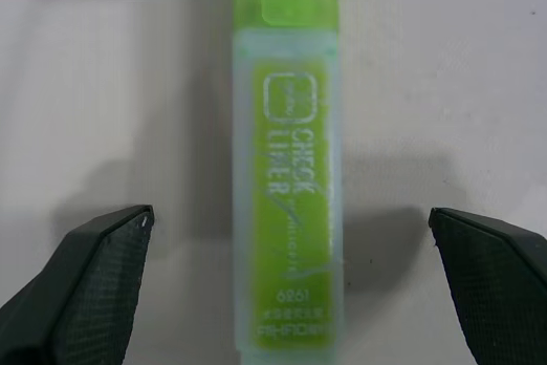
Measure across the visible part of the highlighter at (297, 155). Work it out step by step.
Real size ~ 2.1 cm
Edge pixels: (233, 156), (340, 155)
Size in pixels = sqrt((340 - 233)**2 + (156 - 155)**2) = 107 px
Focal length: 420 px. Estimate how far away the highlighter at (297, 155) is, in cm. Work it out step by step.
Distance from the camera = focal length * real size / size in pixels = 420 * 2.1 / 107 = 8.2 cm
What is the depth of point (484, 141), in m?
0.106
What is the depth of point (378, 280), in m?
0.102
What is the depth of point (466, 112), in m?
0.106
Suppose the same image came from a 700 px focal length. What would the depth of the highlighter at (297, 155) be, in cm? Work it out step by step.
Distance from the camera = focal length * real size / size in pixels = 700 * 2.1 / 107 = 13.7 cm
